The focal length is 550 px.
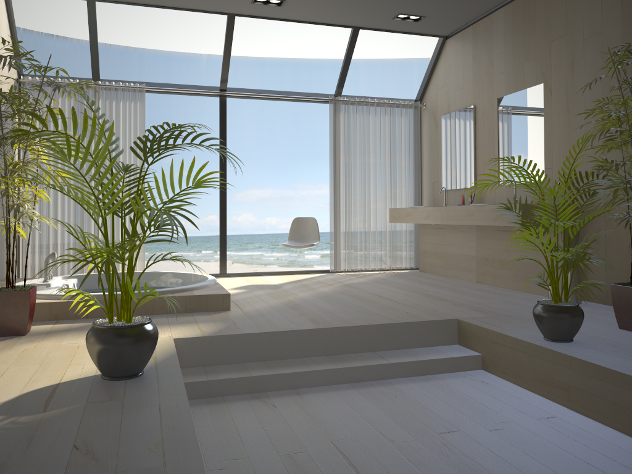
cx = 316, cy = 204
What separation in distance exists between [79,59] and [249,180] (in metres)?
5.71

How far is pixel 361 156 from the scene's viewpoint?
660 cm

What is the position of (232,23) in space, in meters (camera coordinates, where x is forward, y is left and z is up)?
(5.66, 0.86, 1.88)

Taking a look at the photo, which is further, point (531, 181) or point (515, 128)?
point (515, 128)

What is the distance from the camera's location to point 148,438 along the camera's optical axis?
1701mm

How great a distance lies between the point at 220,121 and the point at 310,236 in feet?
5.39

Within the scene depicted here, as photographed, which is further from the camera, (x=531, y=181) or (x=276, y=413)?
(x=531, y=181)

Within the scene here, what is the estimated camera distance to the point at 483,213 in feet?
15.6

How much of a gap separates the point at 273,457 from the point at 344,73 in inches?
195

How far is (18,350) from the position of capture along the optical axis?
9.26ft

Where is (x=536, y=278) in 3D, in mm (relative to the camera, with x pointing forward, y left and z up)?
(3169, -1276, -432)

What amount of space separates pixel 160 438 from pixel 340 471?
2.37 feet

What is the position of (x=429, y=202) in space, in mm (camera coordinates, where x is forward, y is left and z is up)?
(6712, -1391, 18)

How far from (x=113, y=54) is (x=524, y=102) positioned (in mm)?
13244

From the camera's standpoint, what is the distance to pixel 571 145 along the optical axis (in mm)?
4479

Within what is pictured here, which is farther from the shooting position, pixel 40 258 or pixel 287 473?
pixel 40 258

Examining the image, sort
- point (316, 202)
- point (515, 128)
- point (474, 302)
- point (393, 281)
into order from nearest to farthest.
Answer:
point (474, 302)
point (515, 128)
point (393, 281)
point (316, 202)

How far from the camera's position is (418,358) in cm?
329

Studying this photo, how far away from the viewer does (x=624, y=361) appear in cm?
255

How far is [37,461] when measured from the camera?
5.06ft

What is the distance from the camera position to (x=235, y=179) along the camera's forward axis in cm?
1646

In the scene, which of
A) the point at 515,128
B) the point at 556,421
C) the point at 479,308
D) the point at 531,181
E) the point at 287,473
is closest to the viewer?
the point at 287,473

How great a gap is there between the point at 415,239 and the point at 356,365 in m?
3.81
